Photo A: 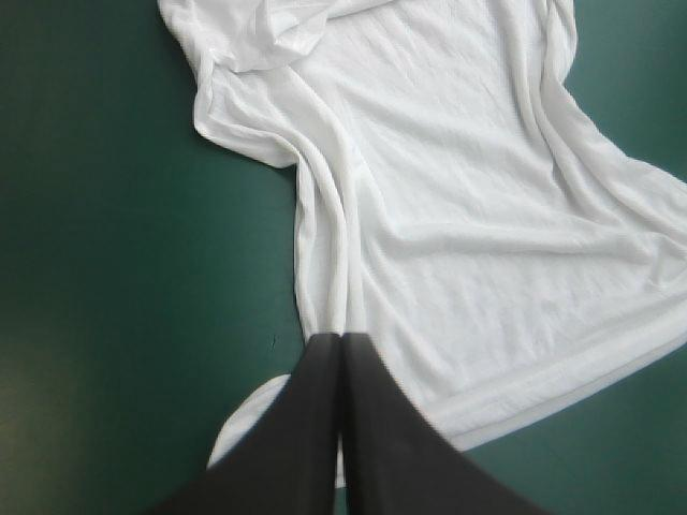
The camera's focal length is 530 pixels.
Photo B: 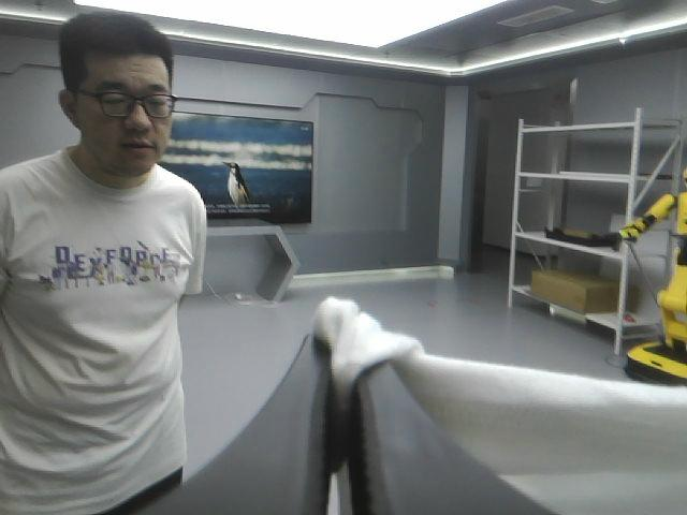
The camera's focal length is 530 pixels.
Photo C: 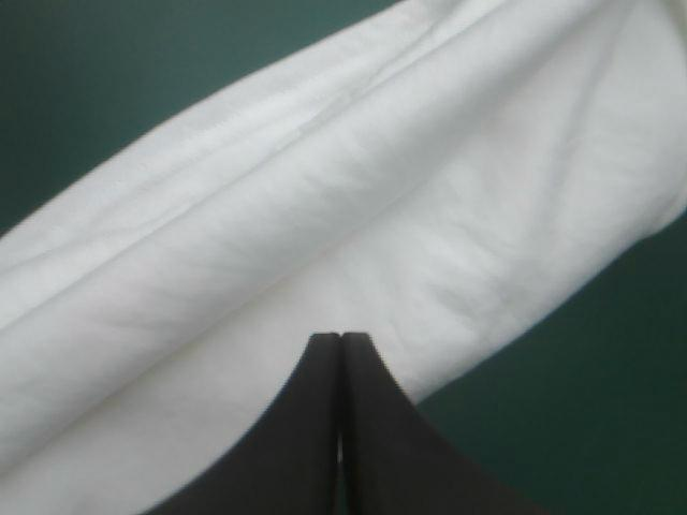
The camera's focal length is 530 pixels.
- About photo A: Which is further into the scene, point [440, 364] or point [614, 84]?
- point [614, 84]
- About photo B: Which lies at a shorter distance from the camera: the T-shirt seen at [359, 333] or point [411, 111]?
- the T-shirt seen at [359, 333]
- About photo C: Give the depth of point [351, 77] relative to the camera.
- 8.1 inches
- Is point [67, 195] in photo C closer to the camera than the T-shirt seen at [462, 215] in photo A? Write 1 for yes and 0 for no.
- 1
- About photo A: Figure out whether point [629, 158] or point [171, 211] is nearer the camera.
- point [171, 211]
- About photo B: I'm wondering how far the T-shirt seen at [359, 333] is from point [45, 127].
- 170.2 inches
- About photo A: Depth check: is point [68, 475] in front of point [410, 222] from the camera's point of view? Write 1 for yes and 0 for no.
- 1
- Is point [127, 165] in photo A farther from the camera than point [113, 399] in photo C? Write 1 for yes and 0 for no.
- 1
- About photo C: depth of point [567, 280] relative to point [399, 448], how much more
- 5.2 inches
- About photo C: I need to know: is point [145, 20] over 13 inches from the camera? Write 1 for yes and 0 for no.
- 0
